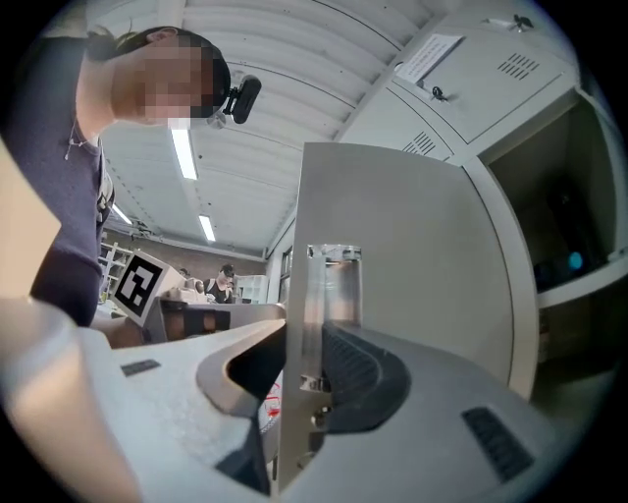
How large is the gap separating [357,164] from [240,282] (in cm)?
440.2

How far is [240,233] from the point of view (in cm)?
356.1

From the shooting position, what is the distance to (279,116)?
3.949 ft

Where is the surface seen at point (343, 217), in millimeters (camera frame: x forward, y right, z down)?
(122, 31, -29)

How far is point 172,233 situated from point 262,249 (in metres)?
2.861

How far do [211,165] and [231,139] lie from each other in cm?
56.4

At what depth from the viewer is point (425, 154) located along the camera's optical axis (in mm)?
214

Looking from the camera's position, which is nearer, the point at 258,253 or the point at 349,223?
the point at 349,223

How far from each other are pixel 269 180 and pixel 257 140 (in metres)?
0.630

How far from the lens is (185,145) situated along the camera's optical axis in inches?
41.68

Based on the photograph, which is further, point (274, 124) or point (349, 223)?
point (274, 124)

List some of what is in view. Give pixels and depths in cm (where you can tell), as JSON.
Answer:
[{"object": "metal latch fitting", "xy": [334, 280], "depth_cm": 11.3}, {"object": "door", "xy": [412, 247]}]

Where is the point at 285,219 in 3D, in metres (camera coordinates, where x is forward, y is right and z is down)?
(2.898, -0.440, -0.633)

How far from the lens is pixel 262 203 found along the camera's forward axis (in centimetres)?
256.1

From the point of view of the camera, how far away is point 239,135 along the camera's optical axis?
1372mm

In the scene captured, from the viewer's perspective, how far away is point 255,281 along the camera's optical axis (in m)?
3.732

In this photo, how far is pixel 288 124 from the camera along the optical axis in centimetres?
128.9

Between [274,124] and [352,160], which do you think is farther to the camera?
[274,124]
